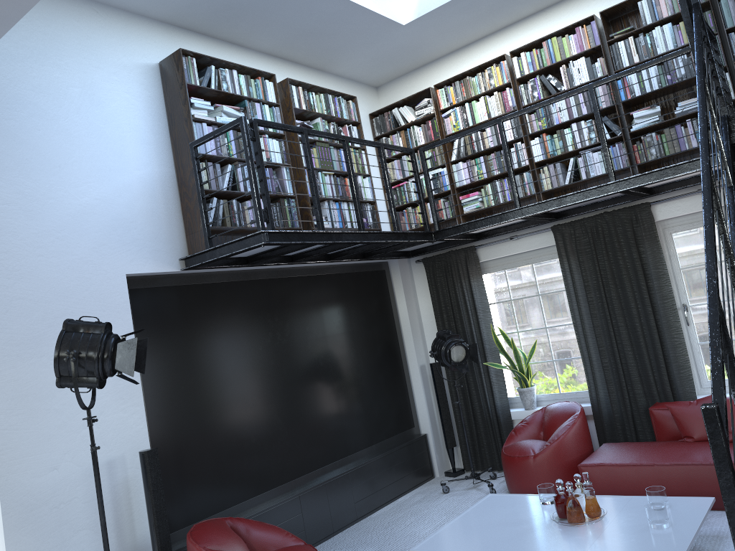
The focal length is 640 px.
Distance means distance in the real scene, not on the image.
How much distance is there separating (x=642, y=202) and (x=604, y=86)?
1.12 metres

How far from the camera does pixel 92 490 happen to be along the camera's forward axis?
158 inches

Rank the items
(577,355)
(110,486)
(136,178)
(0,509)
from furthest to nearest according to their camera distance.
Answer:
1. (577,355)
2. (136,178)
3. (110,486)
4. (0,509)

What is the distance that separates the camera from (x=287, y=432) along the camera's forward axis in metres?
5.53

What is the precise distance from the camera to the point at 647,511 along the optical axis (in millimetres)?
3863

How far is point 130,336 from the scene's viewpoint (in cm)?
445

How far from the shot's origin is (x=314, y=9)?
5540 mm

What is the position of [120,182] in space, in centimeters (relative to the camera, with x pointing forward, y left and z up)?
(465, 181, 49)

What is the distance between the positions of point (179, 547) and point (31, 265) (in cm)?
219

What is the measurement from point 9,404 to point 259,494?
2156 mm

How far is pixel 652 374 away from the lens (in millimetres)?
5703

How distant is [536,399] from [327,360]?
7.40 feet

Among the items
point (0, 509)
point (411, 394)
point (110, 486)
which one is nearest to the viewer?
point (0, 509)

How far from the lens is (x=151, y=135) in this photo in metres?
4.95

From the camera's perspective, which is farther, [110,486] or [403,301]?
[403,301]

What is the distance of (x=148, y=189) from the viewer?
190 inches

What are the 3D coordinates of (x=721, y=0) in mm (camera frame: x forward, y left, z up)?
(5187, -2889, 2037)

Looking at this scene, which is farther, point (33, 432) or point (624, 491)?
point (624, 491)

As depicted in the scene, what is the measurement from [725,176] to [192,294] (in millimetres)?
3776

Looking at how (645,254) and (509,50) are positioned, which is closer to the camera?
(645,254)

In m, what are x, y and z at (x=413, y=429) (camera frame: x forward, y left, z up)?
(6.94, -0.50, -1.96)

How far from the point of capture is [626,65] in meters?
5.66

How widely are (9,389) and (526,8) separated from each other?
5.50 meters
